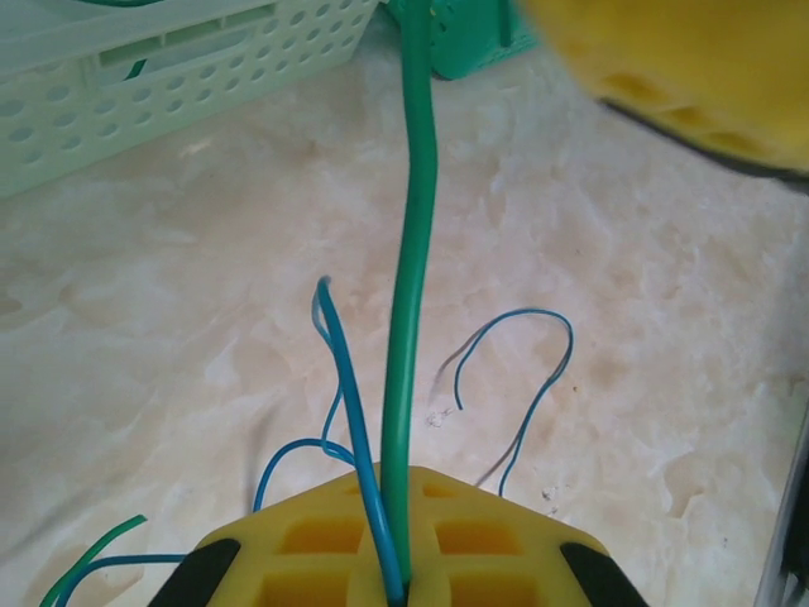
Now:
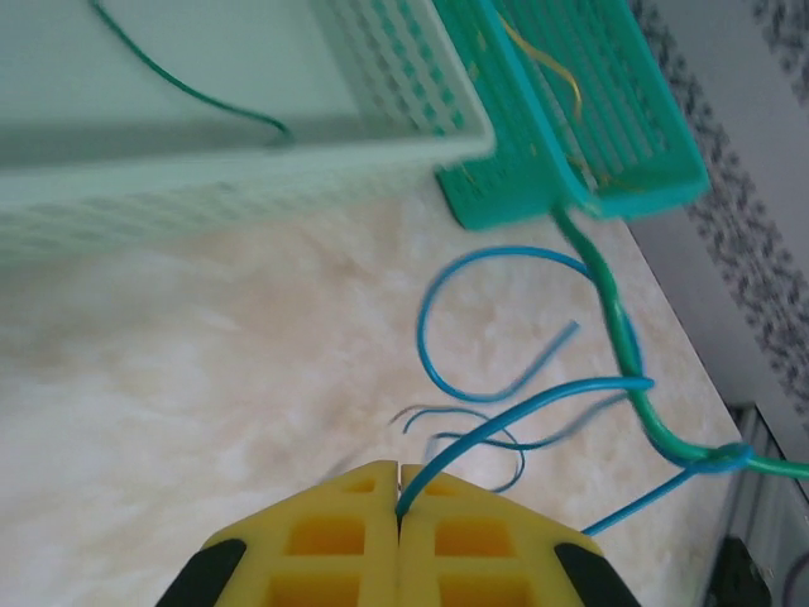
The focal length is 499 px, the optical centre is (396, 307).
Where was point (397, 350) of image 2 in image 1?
[385, 226]
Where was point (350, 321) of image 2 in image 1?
[323, 206]
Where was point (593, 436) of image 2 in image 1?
[646, 275]
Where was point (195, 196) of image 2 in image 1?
[69, 95]
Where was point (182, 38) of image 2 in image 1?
out of view
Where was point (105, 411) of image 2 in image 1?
[72, 346]
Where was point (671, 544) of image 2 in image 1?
[764, 373]
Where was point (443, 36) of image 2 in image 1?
out of view
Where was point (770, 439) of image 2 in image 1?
out of view
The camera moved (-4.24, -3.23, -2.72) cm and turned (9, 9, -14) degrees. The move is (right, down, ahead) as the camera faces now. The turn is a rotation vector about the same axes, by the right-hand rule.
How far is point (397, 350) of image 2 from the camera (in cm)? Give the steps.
Match in image 1: (385, 226)
Lens distortion: small
Without the rotation = (385, 226) rotated by (-9, -9, 14) degrees = (318, 294)
Parallax in x = 318 - 397 = -79 px
Pixels from centre = 318 - 396 = -78 px
Depth = (focal length * move right - pixels from centre * move ahead) / parallax = (499 * (-4.24) - (-78) * (-2.72)) / (-79) = (-2115.76 - 212.16) / (-79) = -2327.92 / (-79) = 29.5 cm
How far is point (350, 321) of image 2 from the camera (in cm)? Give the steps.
Match in image 1: (323, 206)
Lens distortion: small
Without the rotation = (323, 206) rotated by (-9, -9, 14) degrees = (261, 259)
Parallax in x = 261 - 350 = -89 px
Pixels from centre = 261 - 396 = -135 px
Depth = (focal length * move right - pixels from centre * move ahead) / parallax = (499 * (-4.24) - (-135) * (-2.72)) / (-89) = (-2115.76 - 367.2) / (-89) = -2482.96 / (-89) = 27.9 cm
